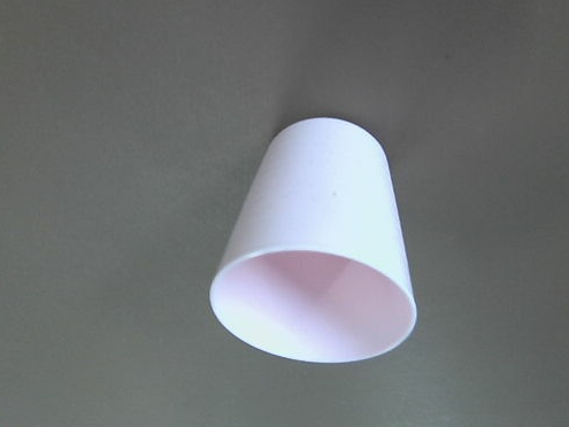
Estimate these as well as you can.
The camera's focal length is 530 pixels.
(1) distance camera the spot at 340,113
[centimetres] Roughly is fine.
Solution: 23cm
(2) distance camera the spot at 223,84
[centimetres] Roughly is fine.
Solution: 23cm
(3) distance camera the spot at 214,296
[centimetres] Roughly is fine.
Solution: 20cm
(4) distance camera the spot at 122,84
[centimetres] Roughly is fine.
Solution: 24cm
